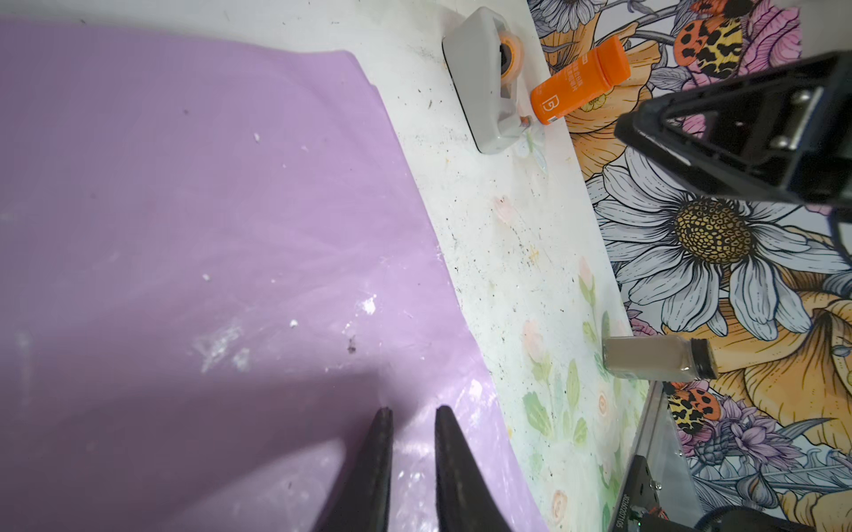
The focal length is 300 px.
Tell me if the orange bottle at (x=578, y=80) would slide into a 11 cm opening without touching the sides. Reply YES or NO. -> YES
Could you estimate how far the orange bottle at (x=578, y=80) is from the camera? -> It's roughly 38.2 cm from the lens.
